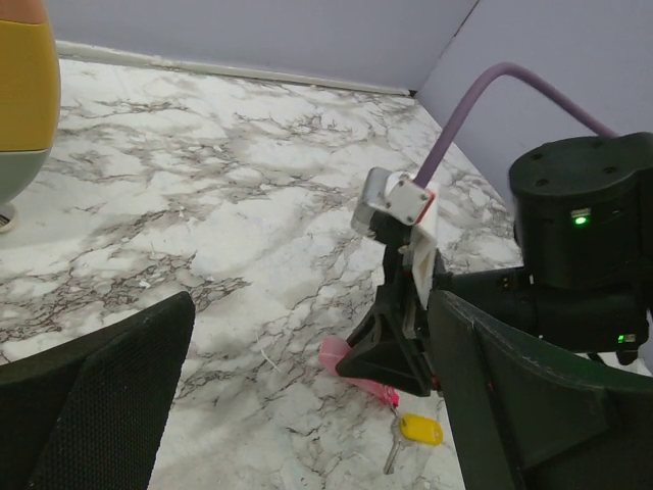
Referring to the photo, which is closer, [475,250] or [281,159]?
[281,159]

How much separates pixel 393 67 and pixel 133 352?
82.0 cm

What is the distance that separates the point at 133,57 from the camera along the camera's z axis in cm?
50.4

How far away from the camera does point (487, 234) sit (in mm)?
636

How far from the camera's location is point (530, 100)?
2.367ft

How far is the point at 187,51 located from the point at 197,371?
0.46 meters

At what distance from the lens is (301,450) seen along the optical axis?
30.5 centimetres

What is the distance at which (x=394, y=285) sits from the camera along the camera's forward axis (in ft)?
0.81

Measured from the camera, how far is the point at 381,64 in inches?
30.43

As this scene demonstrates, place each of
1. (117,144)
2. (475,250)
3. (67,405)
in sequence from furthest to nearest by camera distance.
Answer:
(475,250) > (117,144) > (67,405)

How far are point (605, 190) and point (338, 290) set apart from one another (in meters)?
0.28

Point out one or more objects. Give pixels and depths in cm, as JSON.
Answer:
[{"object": "metal blade", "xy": [394, 450], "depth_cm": 34.0}]

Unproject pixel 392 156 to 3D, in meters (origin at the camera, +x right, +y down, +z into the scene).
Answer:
(0.101, -0.152, 0.649)

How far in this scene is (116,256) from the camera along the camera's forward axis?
0.33 meters

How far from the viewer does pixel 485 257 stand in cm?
59.1

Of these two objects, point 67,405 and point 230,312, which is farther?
point 230,312

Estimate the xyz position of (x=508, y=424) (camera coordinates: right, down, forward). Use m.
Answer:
(0.039, 0.037, 0.086)

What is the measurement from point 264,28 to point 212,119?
0.643ft
